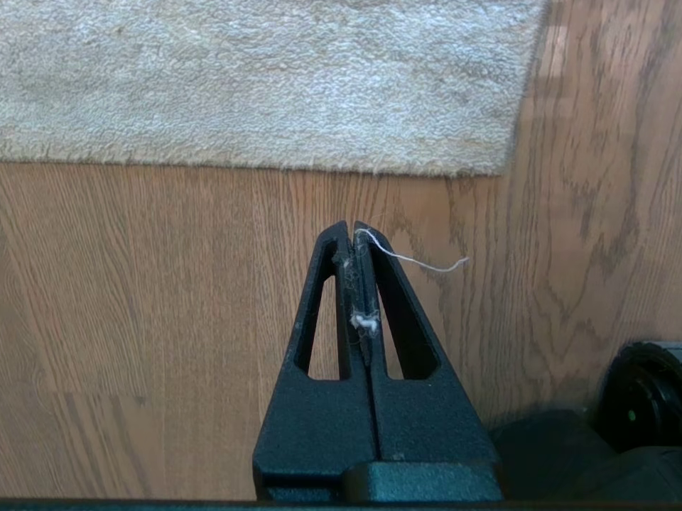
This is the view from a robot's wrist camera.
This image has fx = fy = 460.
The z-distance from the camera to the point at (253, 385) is 21 inches.
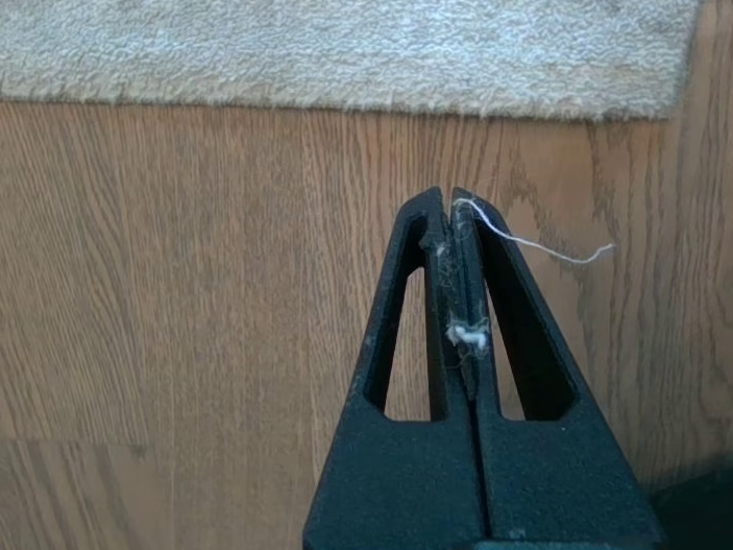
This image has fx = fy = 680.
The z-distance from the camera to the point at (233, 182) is 18 inches.
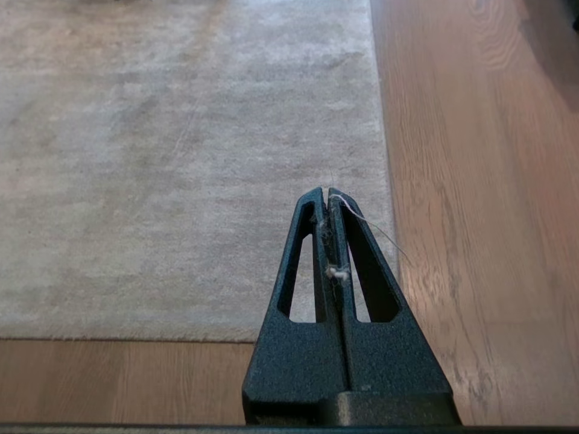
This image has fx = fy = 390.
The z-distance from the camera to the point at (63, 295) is 29 inches.
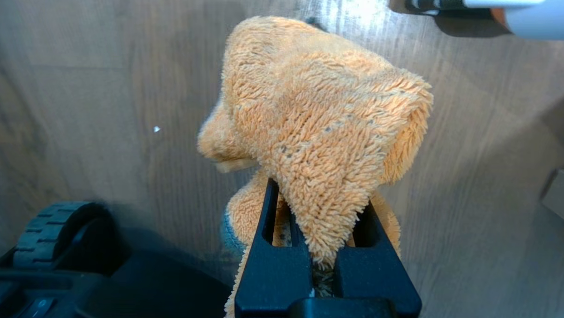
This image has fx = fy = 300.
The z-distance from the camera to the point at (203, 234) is 20 inches.
